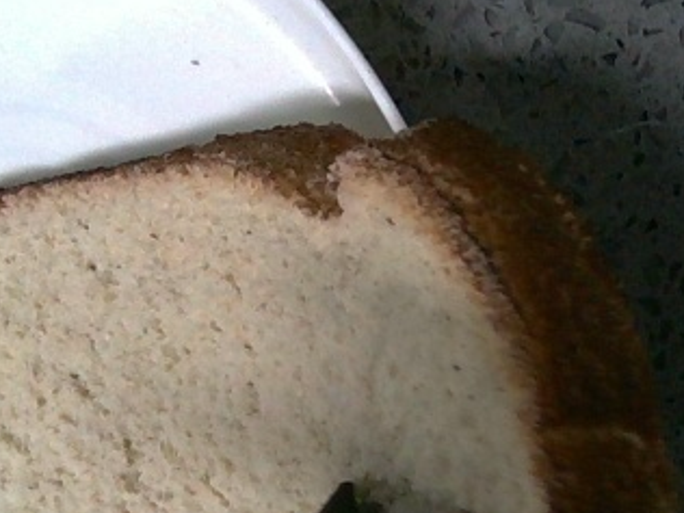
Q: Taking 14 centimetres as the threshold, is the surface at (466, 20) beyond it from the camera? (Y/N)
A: N
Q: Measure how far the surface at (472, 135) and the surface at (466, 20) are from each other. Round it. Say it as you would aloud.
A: Three centimetres
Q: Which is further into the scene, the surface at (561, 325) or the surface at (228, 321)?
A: The surface at (228, 321)
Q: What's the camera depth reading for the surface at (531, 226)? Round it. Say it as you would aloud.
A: Eight centimetres
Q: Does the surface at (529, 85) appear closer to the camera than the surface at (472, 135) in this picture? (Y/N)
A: N
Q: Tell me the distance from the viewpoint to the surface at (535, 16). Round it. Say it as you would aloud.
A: Eleven centimetres
